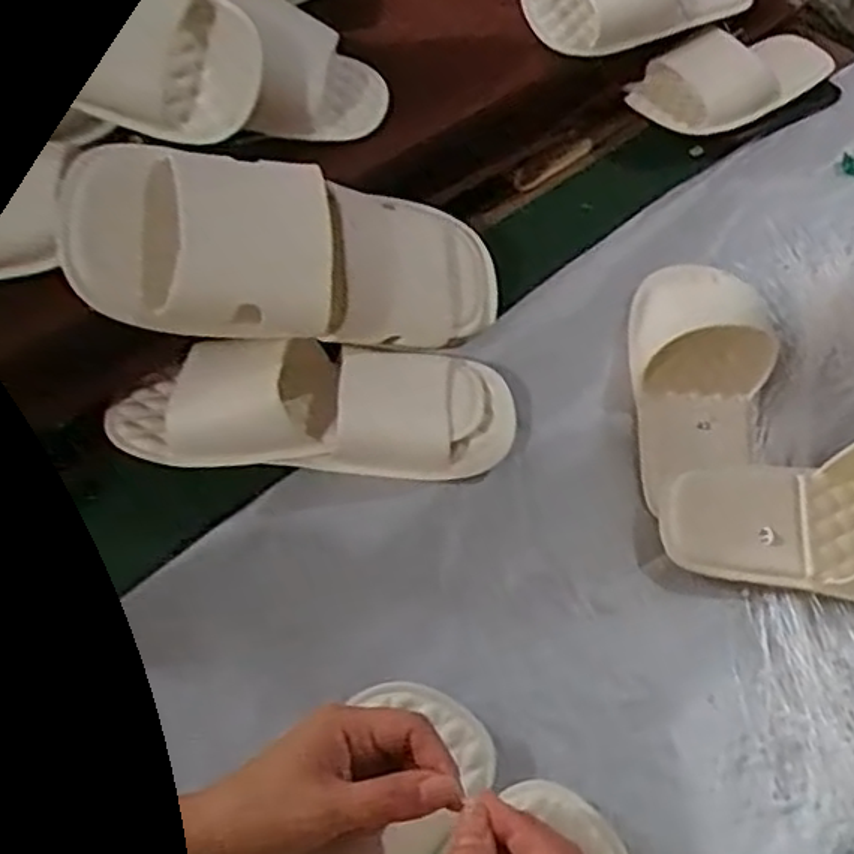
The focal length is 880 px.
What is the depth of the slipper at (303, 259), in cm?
58.4
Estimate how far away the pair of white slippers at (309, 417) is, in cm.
59.5
